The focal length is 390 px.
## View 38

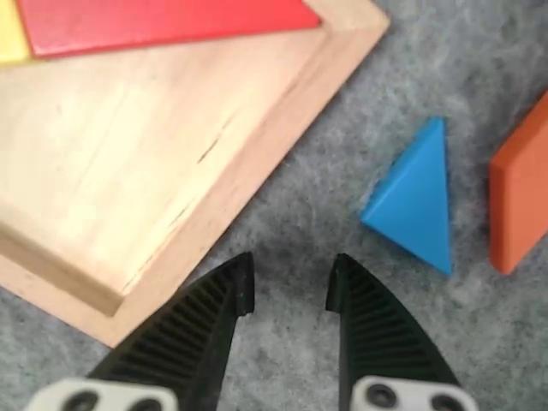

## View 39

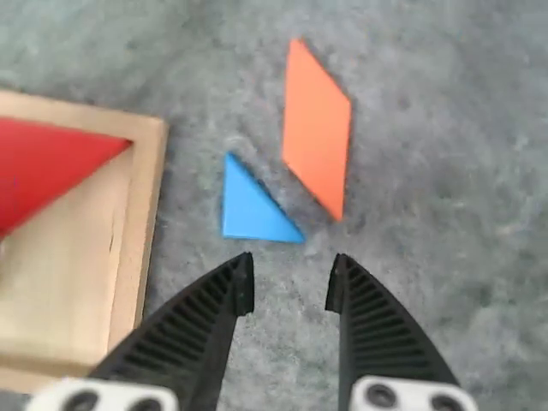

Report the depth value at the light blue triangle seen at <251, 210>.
155 mm
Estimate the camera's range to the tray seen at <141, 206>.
153 mm
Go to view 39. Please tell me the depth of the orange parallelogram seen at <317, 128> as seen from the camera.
152 mm
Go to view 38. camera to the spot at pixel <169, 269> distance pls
111 mm
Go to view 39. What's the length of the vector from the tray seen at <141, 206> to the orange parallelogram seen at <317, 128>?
76 mm
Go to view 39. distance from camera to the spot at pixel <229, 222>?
155 mm
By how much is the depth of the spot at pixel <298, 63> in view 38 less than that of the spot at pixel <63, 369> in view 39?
63 mm
